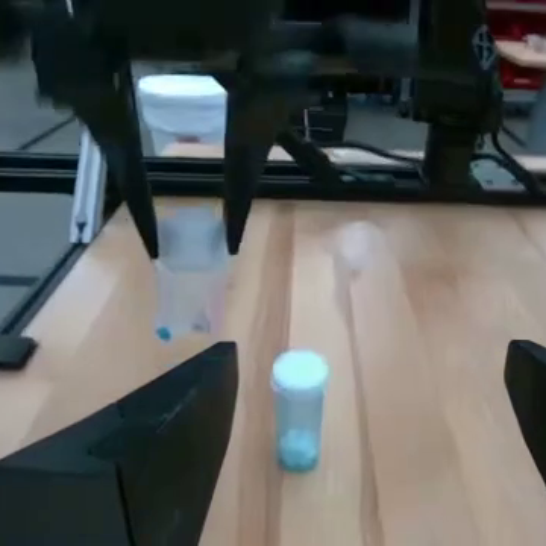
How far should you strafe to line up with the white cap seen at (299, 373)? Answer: 22mm left
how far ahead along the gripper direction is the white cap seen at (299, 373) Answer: 99mm
